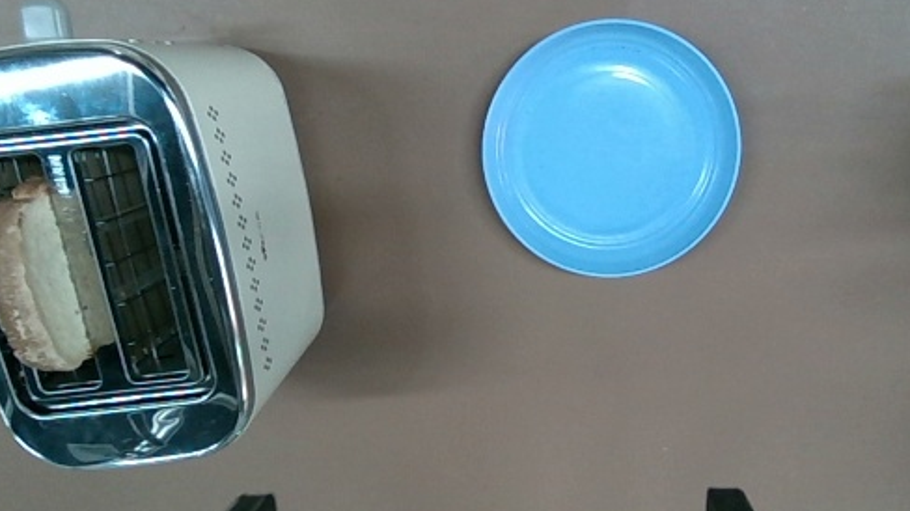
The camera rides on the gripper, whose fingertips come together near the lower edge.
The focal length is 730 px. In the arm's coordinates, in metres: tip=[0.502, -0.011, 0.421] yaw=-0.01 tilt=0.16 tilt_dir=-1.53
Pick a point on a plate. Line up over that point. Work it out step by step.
Plate: pixel (614, 124)
Where the gripper would land: (524, 179)
Error right in the image ≈ 0.072 m
Error up in the image ≈ 0.042 m
Image right, in the arm's axes = (cos(yaw), sin(yaw)) = (cos(-0.01), sin(-0.01)) = (1.000, -0.010)
Image up, in the arm's axes = (-sin(yaw), cos(yaw)) = (0.010, 1.000)
Move = error right * image right + error up * image up = 0.072 * (1.000, -0.010) + 0.042 * (0.010, 1.000) = (0.072, 0.041) m
New position = tip + move = (0.502, -0.011) + (0.072, 0.041) = (0.574, 0.030) m
Length of the move = sqrt(0.072^2 + 0.041^2) = 0.083 m
Lined up to begin with (within 0.02 m)? 0.083 >= 0.02, so no
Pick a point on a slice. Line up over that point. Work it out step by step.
Slice: pixel (38, 254)
Where the gripper would land: (524, 179)
Error right in the image ≈ -0.250 m
Error up in the image ≈ 0.003 m
Image right, in the arm's axes = (cos(yaw), sin(yaw)) = (cos(-0.01), sin(-0.01)) = (1.000, -0.010)
Image up, in the arm's axes = (-sin(yaw), cos(yaw)) = (0.010, 1.000)
Move = error right * image right + error up * image up = -0.250 * (1.000, -0.010) + 0.003 * (0.010, 1.000) = (-0.250, 0.005) m
New position = tip + move = (0.502, -0.011) + (-0.250, 0.005) = (0.252, -0.006) m
Length of the move = sqrt((-0.250)^2 + 0.005^2) = 0.250 m
Lined up to begin with (within 0.02 m)? 0.250 >= 0.02, so no
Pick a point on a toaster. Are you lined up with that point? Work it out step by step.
Toaster: pixel (170, 140)
Where the gripper would land: (524, 179)
Error right in the image ≈ -0.187 m
Error up in the image ≈ 0.057 m
Image right, in the arm's axes = (cos(yaw), sin(yaw)) = (cos(-0.01), sin(-0.01)) = (1.000, -0.010)
Image up, in the arm's axes = (-sin(yaw), cos(yaw)) = (0.010, 1.000)
Move = error right * image right + error up * image up = -0.187 * (1.000, -0.010) + 0.057 * (0.010, 1.000) = (-0.186, 0.059) m
New position = tip + move = (0.502, -0.011) + (-0.186, 0.059) = (0.316, 0.048) m
Length of the move = sqrt((-0.186)^2 + 0.059^2) = 0.195 m
Lined up (within 0.02 m)? 0.195 >= 0.02, so no
